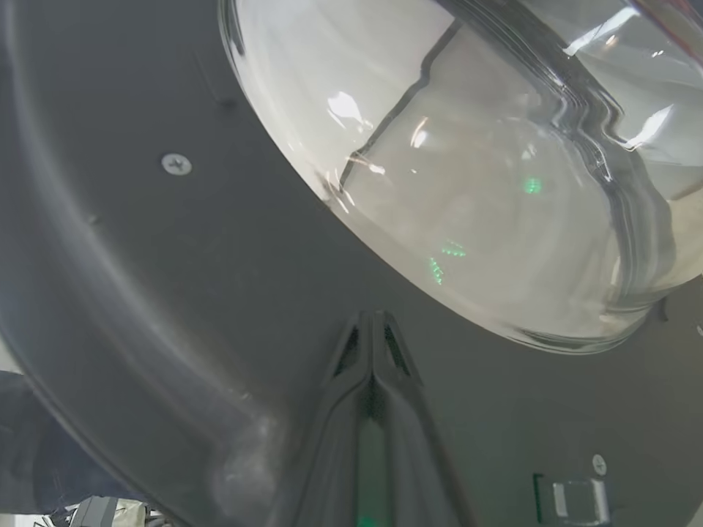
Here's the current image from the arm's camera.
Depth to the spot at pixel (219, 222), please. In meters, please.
In this image, the depth of the spot at pixel (219, 222) is roughly 0.111 meters.

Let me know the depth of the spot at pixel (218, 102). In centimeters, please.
The spot at pixel (218, 102) lies at roughly 13.0 centimeters from the camera.

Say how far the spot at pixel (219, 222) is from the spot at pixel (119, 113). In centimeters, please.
Measured point to point, the spot at pixel (219, 222) and the spot at pixel (119, 113) are 4.7 centimeters apart.

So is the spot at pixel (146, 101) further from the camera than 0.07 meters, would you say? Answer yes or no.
yes

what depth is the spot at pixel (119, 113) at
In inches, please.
The distance between the lens and the spot at pixel (119, 113) is 4.4 inches.

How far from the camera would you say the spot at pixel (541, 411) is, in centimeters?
From where the picture was taken, the spot at pixel (541, 411) is about 13.3 centimeters away.

